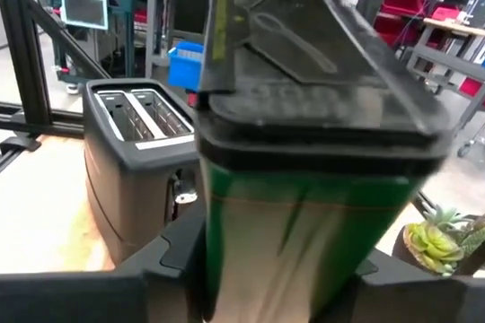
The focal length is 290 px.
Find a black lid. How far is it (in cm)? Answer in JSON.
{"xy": [314, 100], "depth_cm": 4.3}
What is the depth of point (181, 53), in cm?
190.5
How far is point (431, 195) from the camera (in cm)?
204.3
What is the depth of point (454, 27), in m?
2.930
